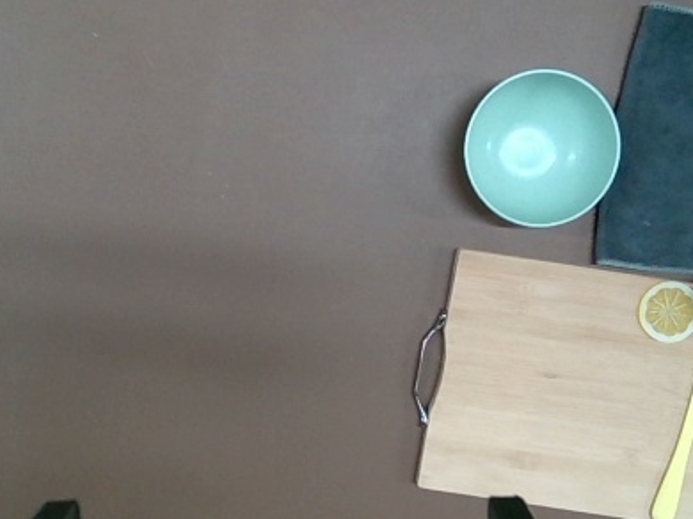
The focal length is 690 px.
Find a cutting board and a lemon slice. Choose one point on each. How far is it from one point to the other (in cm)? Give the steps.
Cutting board: pixel (560, 406), depth ≈ 65.2 cm
Lemon slice: pixel (670, 310), depth ≈ 63.7 cm
Difference across the image ≈ 13.5 cm
Depth difference = 65.2 − 63.7 = 1.5 cm
Distance = √(difference across the image² + depth difference²) = √(13.5² + 1.5²) = 13.6 cm
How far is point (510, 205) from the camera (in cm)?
61.2
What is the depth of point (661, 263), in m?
0.64
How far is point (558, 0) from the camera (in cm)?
61.4
